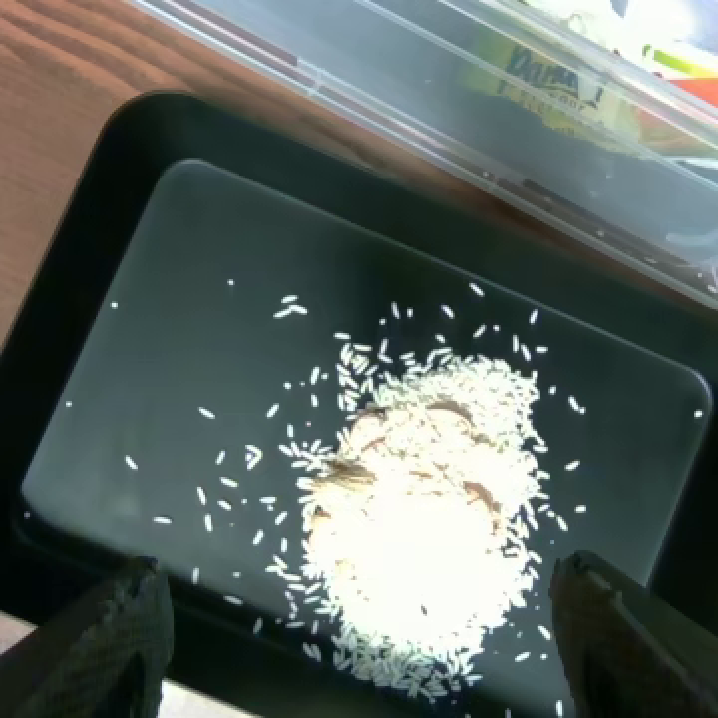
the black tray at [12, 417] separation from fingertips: 20 cm
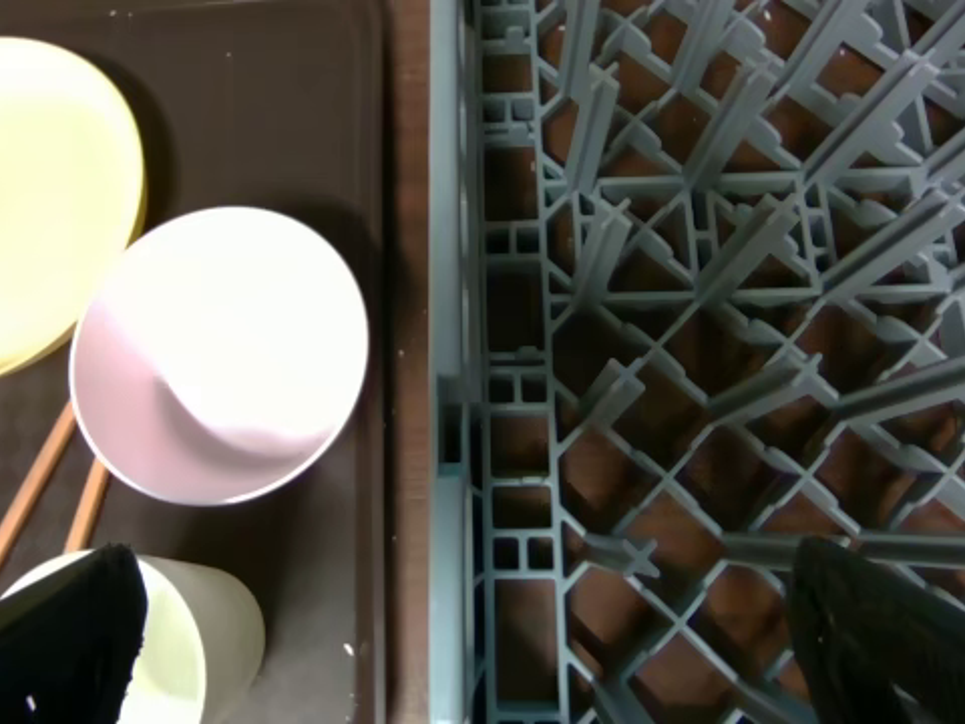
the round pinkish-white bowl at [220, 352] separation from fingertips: 23 cm
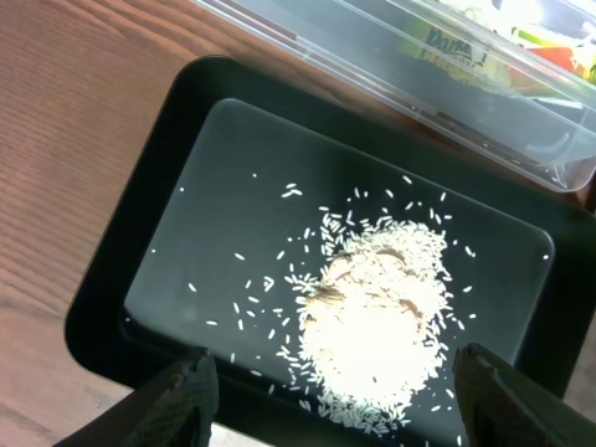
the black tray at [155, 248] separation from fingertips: 19 cm
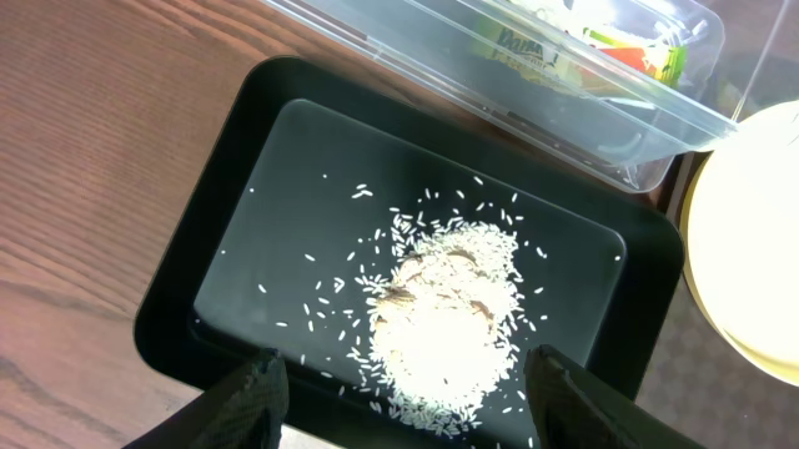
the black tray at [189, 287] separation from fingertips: 20 cm
